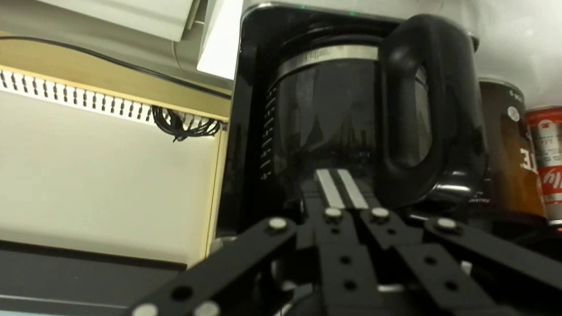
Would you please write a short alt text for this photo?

A black gripper in front of a dark carafe, with cans on the right and a pale panel and black cable on the left.

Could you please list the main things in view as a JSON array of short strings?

["dark glass carafe with a black handle", "brown can", "red can", "black cable", "white panel with a row of dark loops along its edge", "black gripper"]

the depth at the handle at x=457, y=128? (in cm) Use a full sentence.

The camera sees the handle at x=457, y=128 at a depth of 24 centimeters.

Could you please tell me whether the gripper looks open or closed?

The gripper looks closed, with its two fingertips close together.

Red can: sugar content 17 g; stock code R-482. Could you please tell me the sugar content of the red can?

The sugar content of the red can is 17 g.

